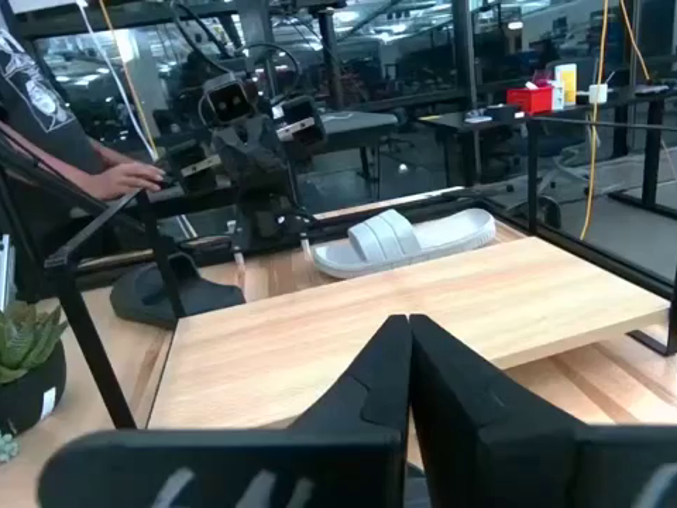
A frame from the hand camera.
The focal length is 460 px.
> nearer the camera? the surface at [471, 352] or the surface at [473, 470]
The surface at [473, 470]
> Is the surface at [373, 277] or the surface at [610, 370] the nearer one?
The surface at [610, 370]
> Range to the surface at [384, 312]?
Around 0.414 m
